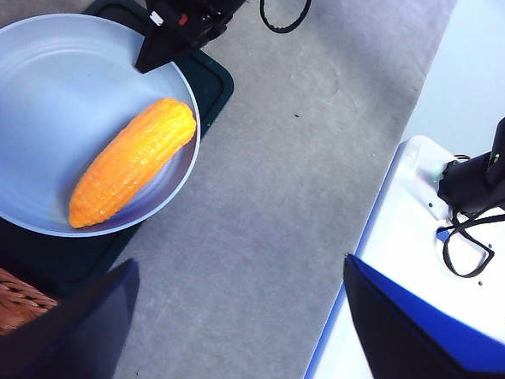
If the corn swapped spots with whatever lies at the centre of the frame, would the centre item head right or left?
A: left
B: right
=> A
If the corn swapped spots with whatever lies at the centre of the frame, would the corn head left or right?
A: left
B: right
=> B
